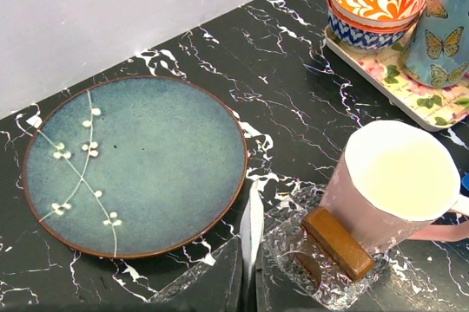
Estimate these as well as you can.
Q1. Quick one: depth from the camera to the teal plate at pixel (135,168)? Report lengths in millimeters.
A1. The teal plate at pixel (135,168) lies at roughly 344 millimeters from the camera.

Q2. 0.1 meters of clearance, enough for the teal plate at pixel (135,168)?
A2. no

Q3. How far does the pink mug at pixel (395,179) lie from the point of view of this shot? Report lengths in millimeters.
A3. Seen from the camera, the pink mug at pixel (395,179) lies at a depth of 232 millimeters.

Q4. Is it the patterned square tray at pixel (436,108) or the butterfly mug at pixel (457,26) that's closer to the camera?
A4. From the camera's viewpoint, the closer of the patterned square tray at pixel (436,108) and the butterfly mug at pixel (457,26) is the butterfly mug.

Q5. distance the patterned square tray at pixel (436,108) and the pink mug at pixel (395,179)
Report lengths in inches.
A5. Straight-line distance, the patterned square tray at pixel (436,108) to the pink mug at pixel (395,179): 10.1 inches.

